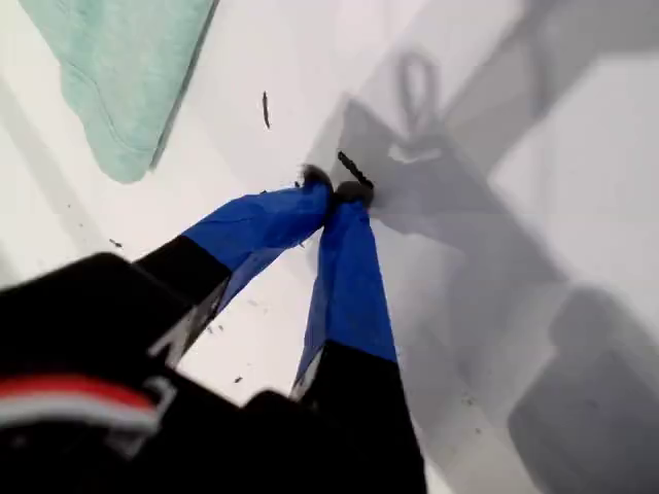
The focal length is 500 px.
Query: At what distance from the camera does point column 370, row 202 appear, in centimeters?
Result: Somewhere near 15.0 centimeters.
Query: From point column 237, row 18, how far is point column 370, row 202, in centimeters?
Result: About 7.2 centimeters, straight-line.
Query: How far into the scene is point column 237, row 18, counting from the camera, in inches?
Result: 6.2 inches from the camera.
